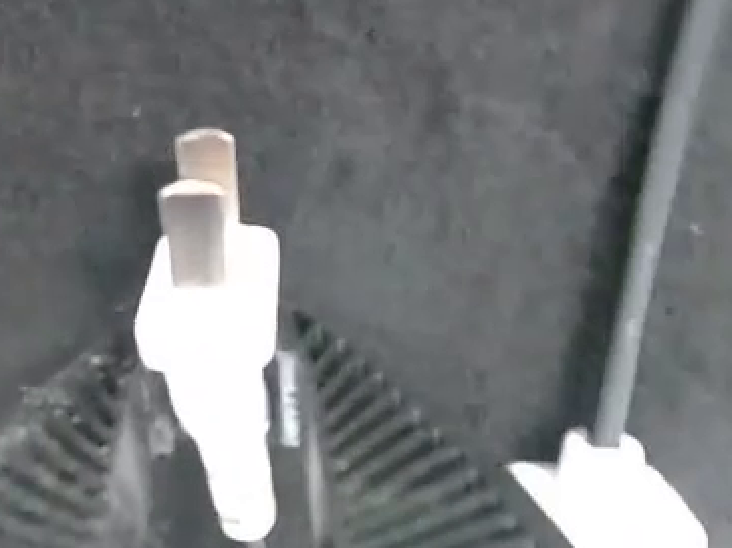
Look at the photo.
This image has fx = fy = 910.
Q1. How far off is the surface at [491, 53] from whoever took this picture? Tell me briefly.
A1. I'd say 119 mm.

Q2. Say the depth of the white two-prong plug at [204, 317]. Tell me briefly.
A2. Around 111 mm.

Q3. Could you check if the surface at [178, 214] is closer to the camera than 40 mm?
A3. no

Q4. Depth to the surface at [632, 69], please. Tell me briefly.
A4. 123 mm from the camera.

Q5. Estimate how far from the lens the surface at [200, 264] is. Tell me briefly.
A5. About 109 mm.

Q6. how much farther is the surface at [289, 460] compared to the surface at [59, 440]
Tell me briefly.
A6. I'd say 40 mm.

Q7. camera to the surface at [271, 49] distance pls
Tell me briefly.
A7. Roughly 114 mm from the viewpoint.

